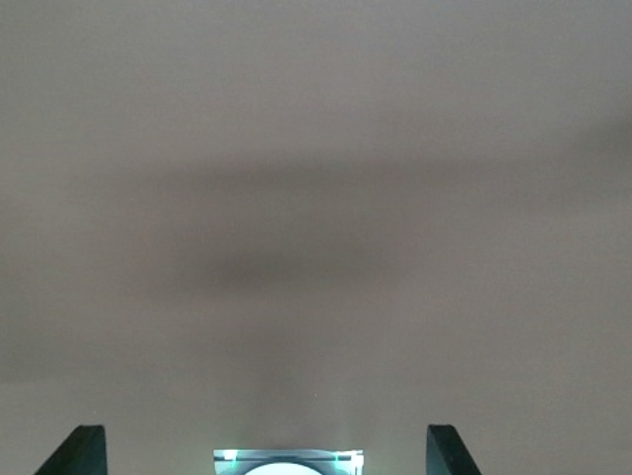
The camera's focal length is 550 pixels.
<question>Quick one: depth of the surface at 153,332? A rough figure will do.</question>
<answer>64 centimetres</answer>
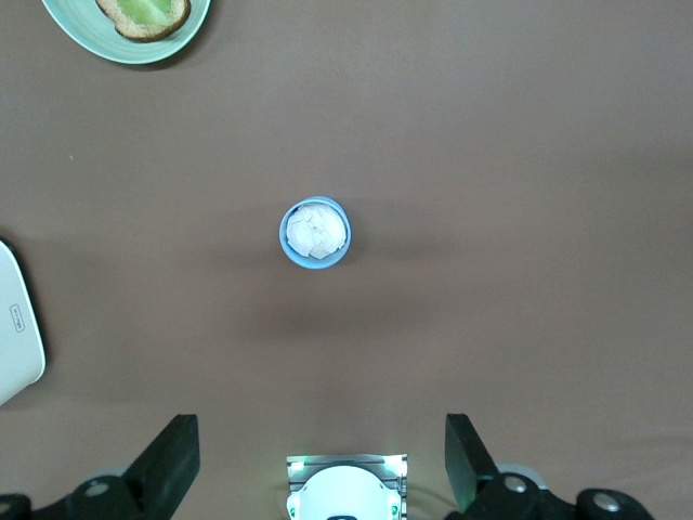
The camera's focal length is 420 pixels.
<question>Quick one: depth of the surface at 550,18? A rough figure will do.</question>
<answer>49 centimetres</answer>
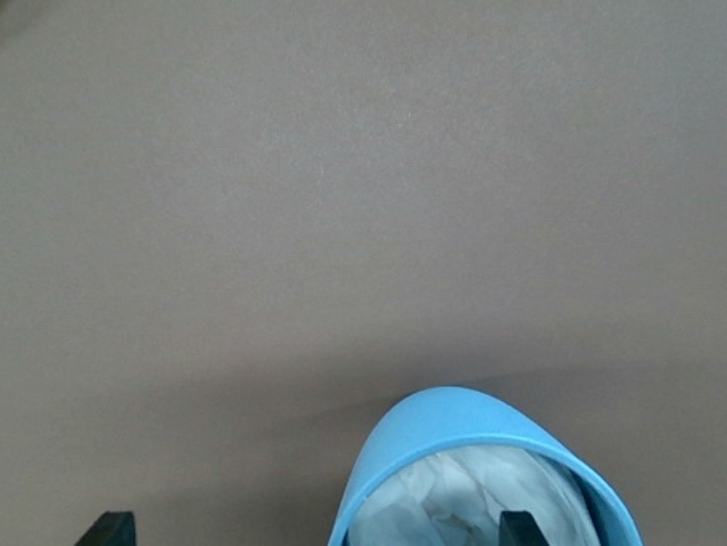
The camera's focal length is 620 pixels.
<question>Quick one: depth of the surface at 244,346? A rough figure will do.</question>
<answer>25 centimetres</answer>
